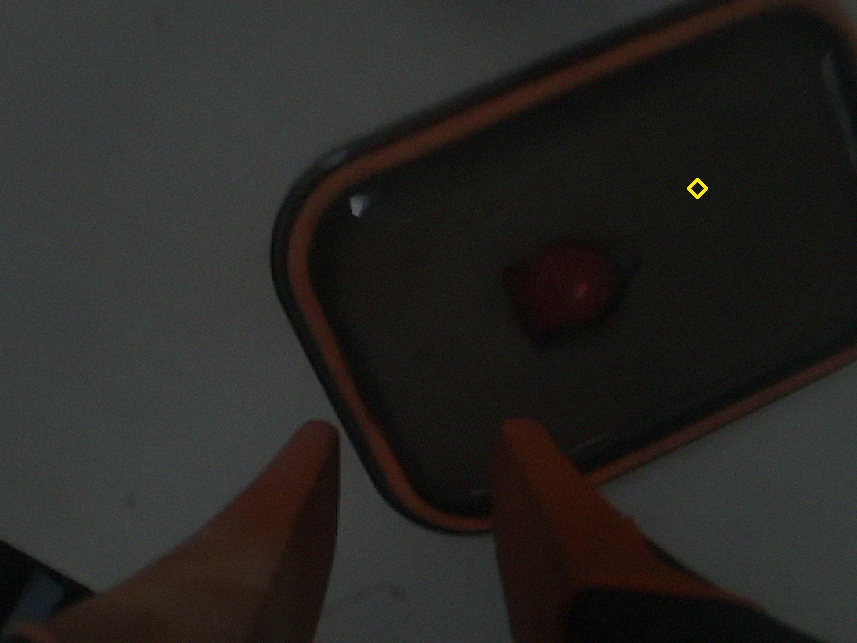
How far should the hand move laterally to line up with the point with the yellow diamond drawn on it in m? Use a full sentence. With respect to the gripper tips, the lateral displacement of the point with the yellow diamond drawn on it is 0.098 meters right.
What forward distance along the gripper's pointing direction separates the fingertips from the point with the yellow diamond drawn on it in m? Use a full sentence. Along the tool axis, the point with the yellow diamond drawn on it sits beyond the tool tip by 0.132 meters.
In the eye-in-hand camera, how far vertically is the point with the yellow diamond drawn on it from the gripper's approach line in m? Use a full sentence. The up/down move of the end effector in its own frame that lines it up with the point with the yellow diamond drawn on it is 0.024 meters up.
